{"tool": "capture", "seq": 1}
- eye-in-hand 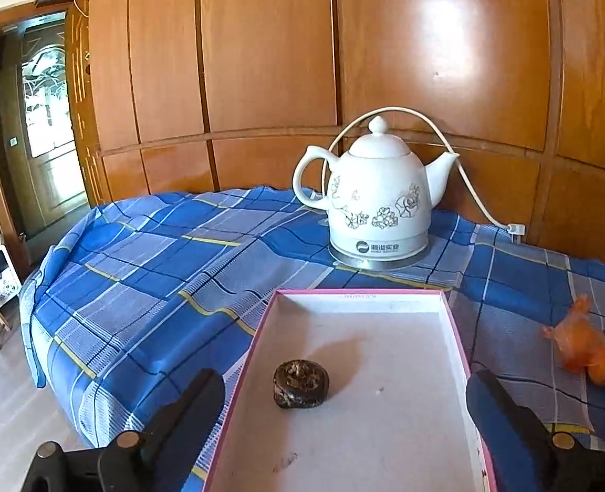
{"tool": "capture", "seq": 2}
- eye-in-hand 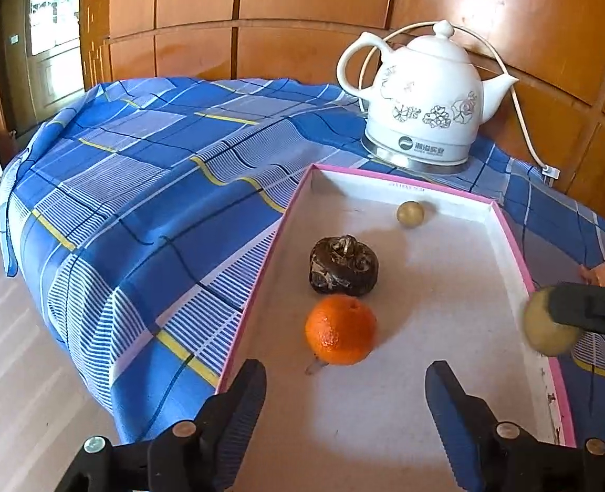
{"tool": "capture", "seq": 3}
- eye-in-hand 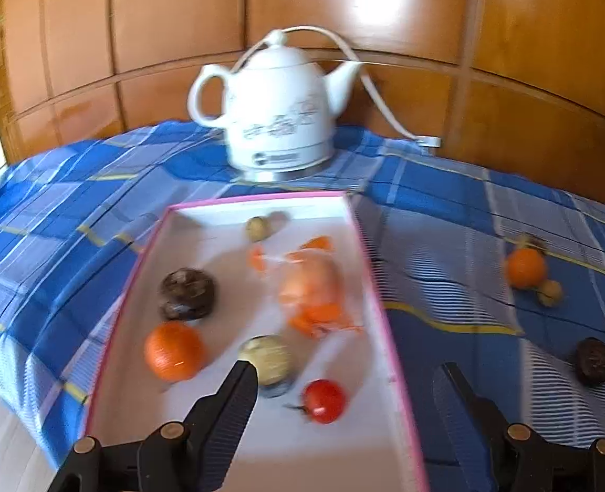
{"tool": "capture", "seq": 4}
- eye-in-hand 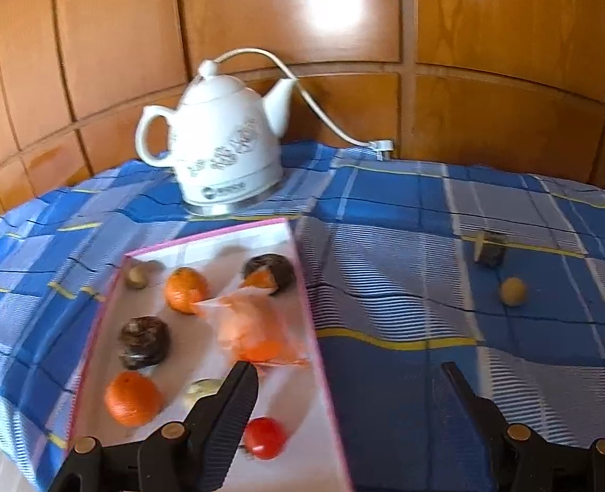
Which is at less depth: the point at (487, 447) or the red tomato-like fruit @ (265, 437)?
The point at (487, 447).

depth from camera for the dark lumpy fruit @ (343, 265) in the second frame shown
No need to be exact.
About 21 cm.

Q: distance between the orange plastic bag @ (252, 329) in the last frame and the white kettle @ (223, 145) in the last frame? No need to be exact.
About 26 cm.

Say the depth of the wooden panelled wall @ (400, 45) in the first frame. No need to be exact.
About 47 cm.

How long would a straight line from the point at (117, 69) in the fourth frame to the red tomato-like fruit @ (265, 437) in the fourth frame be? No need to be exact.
About 73 cm.

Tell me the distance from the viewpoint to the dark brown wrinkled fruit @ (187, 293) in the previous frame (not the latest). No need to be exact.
About 23 cm.

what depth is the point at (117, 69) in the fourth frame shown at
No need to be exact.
About 54 cm.

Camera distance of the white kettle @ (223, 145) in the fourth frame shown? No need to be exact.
About 37 cm.

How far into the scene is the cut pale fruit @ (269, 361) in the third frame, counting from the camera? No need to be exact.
About 18 cm.

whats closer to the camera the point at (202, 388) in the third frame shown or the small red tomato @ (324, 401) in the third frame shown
The small red tomato @ (324, 401) in the third frame shown.

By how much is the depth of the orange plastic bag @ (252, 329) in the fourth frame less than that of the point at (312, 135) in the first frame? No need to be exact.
45 cm.

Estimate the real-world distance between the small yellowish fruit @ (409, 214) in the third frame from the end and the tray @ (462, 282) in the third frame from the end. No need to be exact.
About 8 cm.

